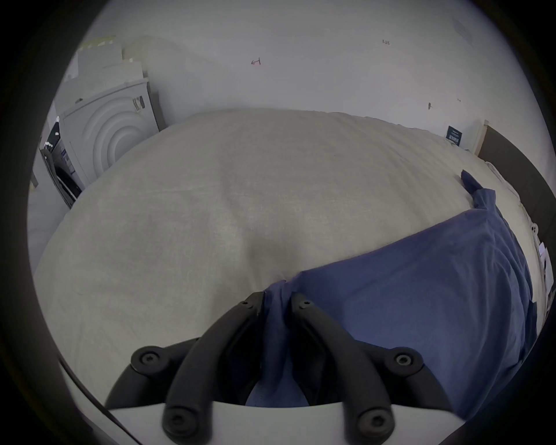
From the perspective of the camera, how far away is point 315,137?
0.31 m

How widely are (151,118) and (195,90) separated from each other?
11.24 inches

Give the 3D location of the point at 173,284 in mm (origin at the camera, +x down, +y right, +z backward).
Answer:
(50, -86, -110)

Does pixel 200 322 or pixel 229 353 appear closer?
pixel 229 353

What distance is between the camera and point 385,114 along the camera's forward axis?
62.8cm

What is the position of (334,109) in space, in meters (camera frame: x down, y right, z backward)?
(-0.572, 0.284, -0.670)

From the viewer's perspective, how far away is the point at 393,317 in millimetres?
86

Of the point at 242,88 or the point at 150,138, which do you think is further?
the point at 242,88

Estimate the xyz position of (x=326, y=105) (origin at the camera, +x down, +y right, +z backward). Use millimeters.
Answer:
(-587, 241, -662)

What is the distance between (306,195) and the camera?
0.18 m

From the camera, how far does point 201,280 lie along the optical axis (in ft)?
0.37

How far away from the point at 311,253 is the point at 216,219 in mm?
95

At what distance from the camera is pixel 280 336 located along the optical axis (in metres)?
0.08

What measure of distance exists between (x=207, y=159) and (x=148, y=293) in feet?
0.73

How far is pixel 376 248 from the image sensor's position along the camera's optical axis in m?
0.13

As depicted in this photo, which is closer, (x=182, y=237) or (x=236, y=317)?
(x=236, y=317)

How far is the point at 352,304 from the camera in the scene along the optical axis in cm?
9.7

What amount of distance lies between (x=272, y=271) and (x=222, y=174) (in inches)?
6.09

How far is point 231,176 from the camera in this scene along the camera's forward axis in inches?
8.10

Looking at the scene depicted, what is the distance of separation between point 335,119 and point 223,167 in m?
0.48

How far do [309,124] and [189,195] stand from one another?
36.8cm

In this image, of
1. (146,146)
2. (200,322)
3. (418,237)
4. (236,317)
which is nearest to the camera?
(236,317)

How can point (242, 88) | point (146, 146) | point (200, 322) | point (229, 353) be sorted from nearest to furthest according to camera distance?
point (229, 353) < point (200, 322) < point (146, 146) < point (242, 88)
